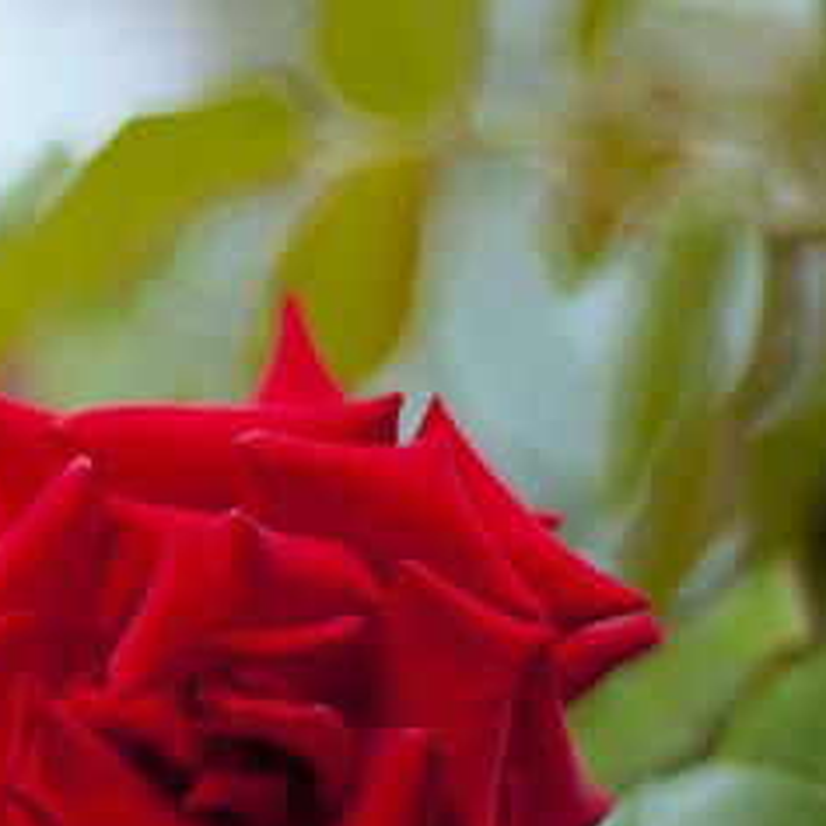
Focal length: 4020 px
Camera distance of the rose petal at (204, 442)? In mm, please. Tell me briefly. Looks like 432 mm.
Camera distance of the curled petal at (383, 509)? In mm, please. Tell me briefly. Looks like 421 mm.
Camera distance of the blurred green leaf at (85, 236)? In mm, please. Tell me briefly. Looks like 545 mm.
